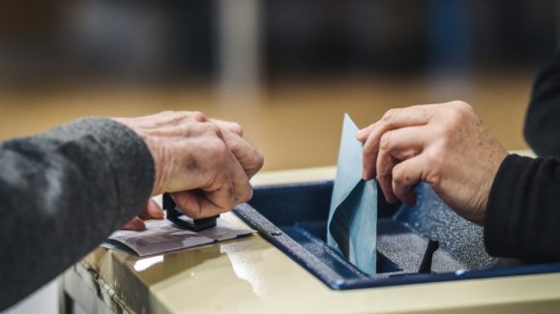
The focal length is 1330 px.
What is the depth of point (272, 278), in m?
1.04
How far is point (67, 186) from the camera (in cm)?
100.2
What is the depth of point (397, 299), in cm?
99.3
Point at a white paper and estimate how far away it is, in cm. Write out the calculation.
Pixel: (173, 237)
Edges: (103, 244), (252, 231)
Apparent span = √((252 - 103)² + (244 - 231)²) = 150 px
Actual span ≈ 13.0 cm
Depth = focal length × actual span / apparent span = 1330 × 13.0 / 150 = 115.3 cm
